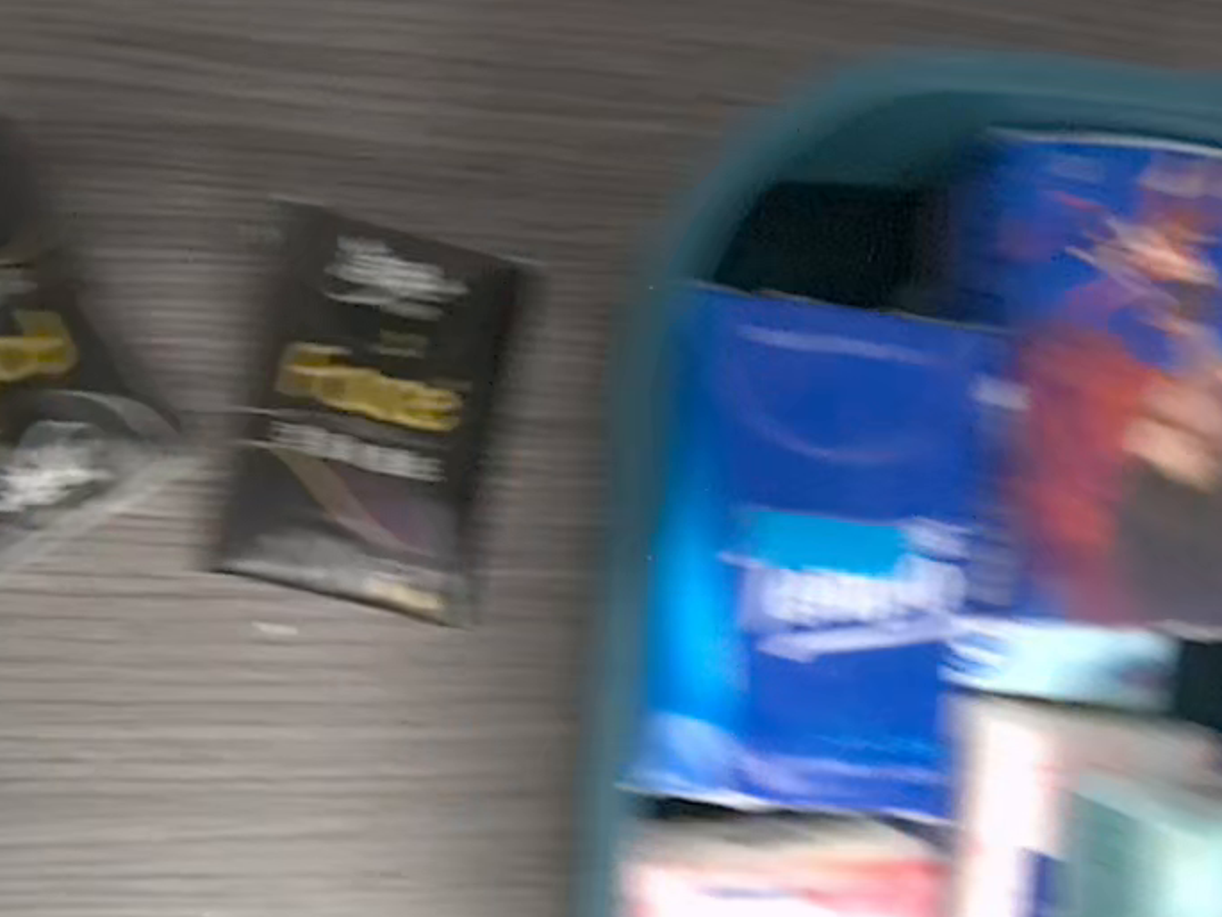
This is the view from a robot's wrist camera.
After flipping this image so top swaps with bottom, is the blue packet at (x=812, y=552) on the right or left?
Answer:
right
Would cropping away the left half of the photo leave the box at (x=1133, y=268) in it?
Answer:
yes
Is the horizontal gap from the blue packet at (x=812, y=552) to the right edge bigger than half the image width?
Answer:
no
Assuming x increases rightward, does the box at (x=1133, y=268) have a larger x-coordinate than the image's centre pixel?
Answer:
yes
